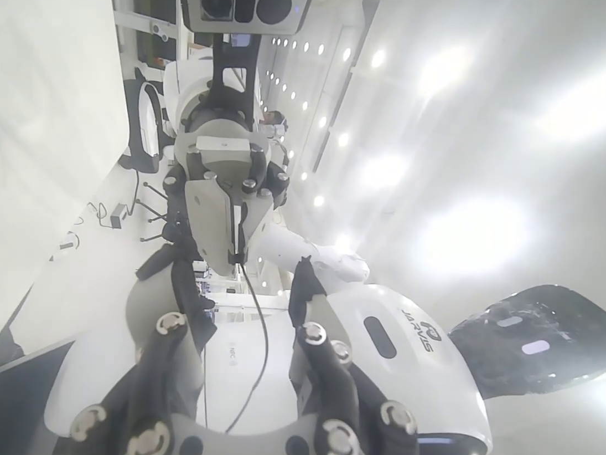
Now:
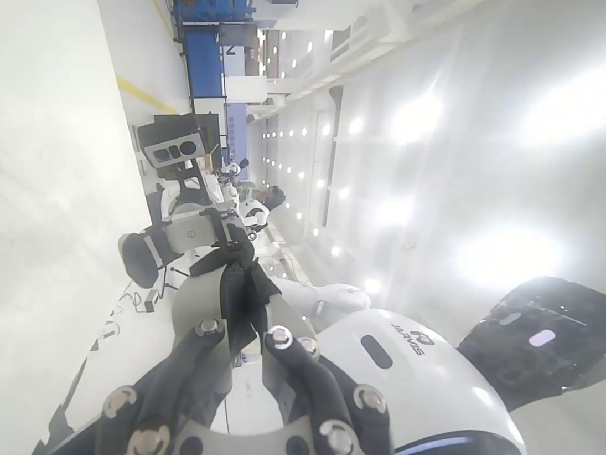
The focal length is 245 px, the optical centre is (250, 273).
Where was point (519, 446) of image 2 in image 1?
[489, 446]
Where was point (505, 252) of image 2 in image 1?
[472, 236]
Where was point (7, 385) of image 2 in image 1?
out of view
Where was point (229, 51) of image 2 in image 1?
out of view
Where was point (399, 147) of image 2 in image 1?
[416, 99]
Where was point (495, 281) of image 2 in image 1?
[452, 260]
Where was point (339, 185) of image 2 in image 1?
[341, 127]
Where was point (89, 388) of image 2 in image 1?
[40, 302]
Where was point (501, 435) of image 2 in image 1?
[479, 439]
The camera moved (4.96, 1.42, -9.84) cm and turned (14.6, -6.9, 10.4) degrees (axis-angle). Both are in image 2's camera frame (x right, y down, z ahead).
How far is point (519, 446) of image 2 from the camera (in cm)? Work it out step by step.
Same point in image 1: (489, 446)
Lens distortion: small
Corrected for the turn = (489, 446) rotated by (-14.6, 6.9, -10.4) degrees = (683, 532)
Parallax in x = 683 - 519 = 164 px
Pixels from centre = 683 - 250 = 433 px
Depth = (focal length * move right - pixels from centre * move ahead) / parallax = (245 * 4.96 - 433 * (-9.84)) / 164 = (1215.2 - (-4260.72)) / 164 = 5475.92 / 164 = 33.4 cm
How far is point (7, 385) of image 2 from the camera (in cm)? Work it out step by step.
Same point in image 1: out of view, so can't triangulate
Estimated depth ≈ 26.3 cm
